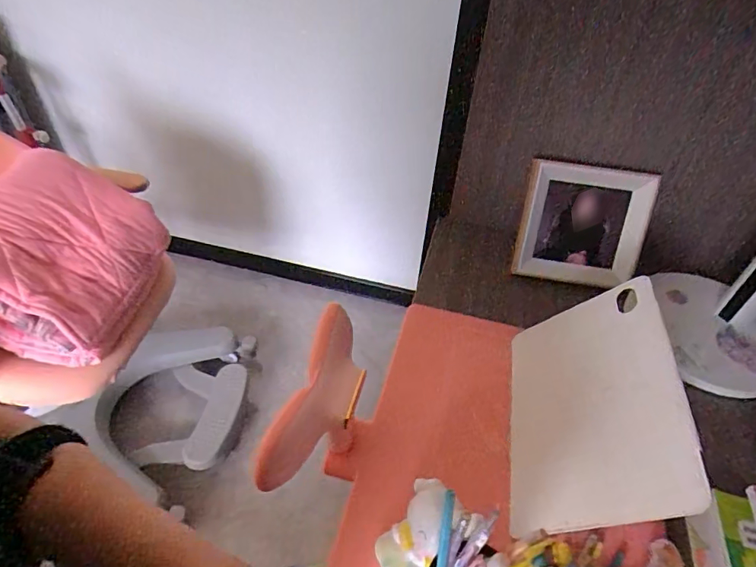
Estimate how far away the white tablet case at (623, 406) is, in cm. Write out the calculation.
Edge pixels: (632, 278), (632, 524)
True size ~ 26.5 cm
Apparent size = 524 - 278 = 246 px
Focal length ~ 470 px
Distance = focal length * true size / apparent size = 470 * 26.5 / 246 = 50.6 cm
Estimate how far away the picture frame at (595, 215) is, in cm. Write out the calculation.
Edge pixels: (521, 214), (646, 234)
True size ~ 19.4 cm
Apparent size = sqrt((646 - 521)**2 + (234 - 214)**2) = 127 px
Distance = focal length * true size / apparent size = 470 * 19.4 / 127 = 71.8 cm
